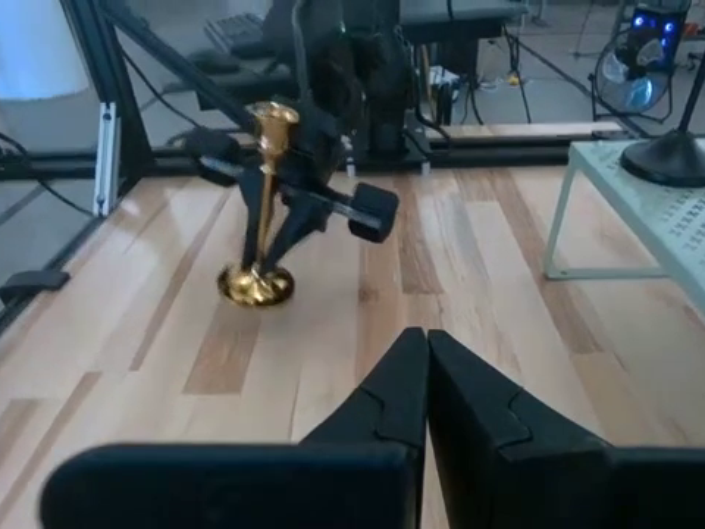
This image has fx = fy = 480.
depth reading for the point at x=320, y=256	0.520 m
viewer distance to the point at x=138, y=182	0.698 m
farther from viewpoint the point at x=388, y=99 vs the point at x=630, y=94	the point at x=630, y=94
